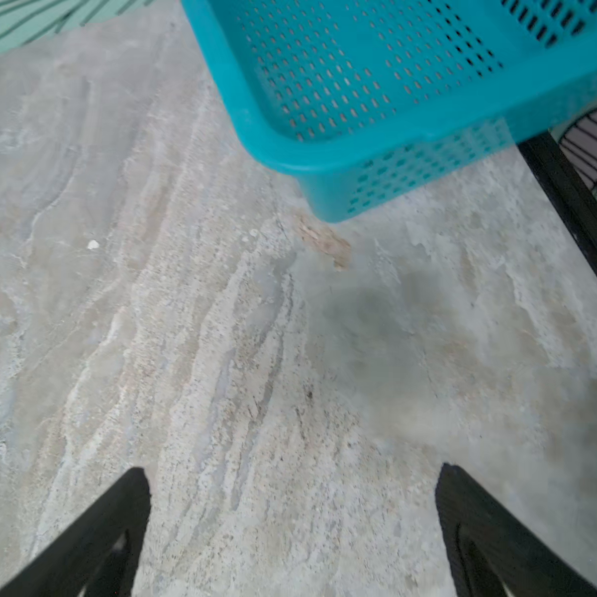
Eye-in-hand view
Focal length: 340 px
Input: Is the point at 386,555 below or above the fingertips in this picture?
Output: Below.
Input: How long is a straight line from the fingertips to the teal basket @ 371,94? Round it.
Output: 26 cm.
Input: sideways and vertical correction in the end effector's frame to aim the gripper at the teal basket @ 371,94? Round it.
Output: 7 cm to the right and 10 cm up.
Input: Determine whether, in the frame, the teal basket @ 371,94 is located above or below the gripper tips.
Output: Above.
